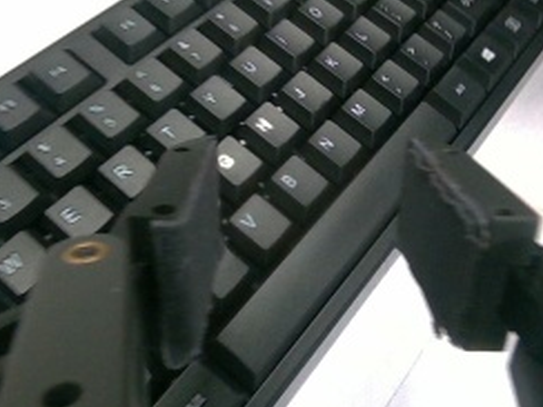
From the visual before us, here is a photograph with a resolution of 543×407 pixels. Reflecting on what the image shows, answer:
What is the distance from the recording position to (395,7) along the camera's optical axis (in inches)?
7.40

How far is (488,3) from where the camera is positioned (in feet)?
0.66

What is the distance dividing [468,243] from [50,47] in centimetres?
14.4

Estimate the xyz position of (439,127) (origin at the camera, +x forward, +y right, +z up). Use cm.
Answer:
(16.8, 5.9, 2.6)

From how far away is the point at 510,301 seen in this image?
3.23 inches

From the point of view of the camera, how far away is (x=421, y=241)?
10.1 centimetres

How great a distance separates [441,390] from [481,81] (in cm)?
11.3

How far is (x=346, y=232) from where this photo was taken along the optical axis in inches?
5.72

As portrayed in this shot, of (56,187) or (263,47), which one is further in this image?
(263,47)

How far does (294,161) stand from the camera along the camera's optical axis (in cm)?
15.1

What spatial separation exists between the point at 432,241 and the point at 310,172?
0.06 m

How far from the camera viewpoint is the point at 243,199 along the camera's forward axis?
14.8 centimetres

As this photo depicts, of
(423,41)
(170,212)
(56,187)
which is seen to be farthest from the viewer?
(423,41)

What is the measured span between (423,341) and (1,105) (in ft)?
0.48

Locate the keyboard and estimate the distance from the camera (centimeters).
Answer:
[252, 101], 16.3 centimeters

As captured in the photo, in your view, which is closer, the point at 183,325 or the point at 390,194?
the point at 183,325

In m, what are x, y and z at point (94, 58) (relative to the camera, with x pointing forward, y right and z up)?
(0.160, -0.058, 0.047)

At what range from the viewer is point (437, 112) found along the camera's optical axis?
0.558ft
